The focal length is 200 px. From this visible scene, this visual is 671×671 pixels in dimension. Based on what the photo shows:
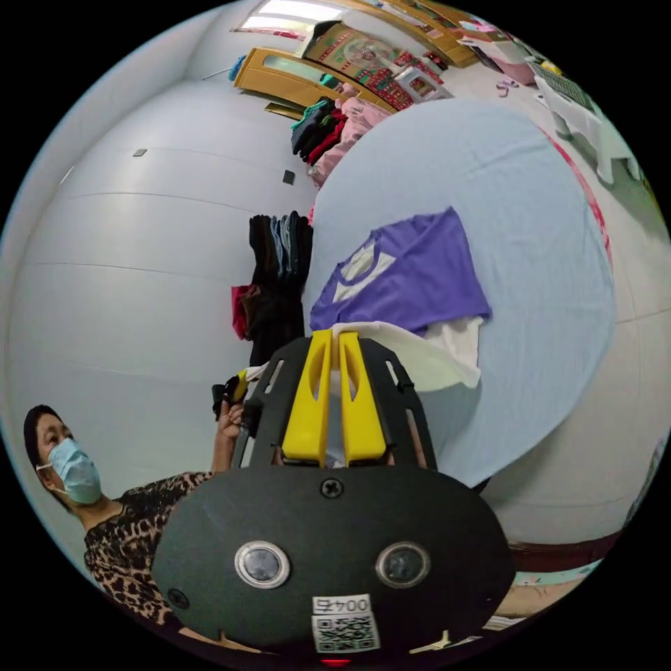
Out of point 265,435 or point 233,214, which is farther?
point 233,214

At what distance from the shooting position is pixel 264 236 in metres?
1.028

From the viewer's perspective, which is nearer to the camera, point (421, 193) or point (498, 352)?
point (498, 352)

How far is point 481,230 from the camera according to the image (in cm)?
30.9

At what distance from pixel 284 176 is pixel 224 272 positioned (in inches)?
49.17

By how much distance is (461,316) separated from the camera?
34.0cm

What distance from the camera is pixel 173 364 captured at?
1.078 m

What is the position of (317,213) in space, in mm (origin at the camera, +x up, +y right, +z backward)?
(788, -88, -1052)

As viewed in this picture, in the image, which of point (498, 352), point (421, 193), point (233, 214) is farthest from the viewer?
point (233, 214)

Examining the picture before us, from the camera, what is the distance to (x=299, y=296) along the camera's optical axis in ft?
3.736

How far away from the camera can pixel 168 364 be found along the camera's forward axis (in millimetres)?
1056

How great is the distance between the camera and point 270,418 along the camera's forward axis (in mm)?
69

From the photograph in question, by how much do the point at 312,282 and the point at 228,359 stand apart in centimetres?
84.6

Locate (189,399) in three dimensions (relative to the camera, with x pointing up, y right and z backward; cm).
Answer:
(-41.0, -101.6, -112.8)

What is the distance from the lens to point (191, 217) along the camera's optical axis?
1.080 metres

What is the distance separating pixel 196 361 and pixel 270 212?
4.542 ft

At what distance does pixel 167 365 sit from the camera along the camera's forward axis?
1.050 m

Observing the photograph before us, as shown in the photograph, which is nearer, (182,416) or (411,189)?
(411,189)

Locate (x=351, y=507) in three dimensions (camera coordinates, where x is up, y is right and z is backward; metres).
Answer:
(-0.044, 0.005, -0.041)

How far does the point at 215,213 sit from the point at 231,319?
2.926 feet

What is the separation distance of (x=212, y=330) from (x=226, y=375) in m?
0.344

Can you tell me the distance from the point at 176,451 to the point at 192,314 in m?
1.025

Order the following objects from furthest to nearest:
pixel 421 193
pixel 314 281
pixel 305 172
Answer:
pixel 305 172, pixel 314 281, pixel 421 193
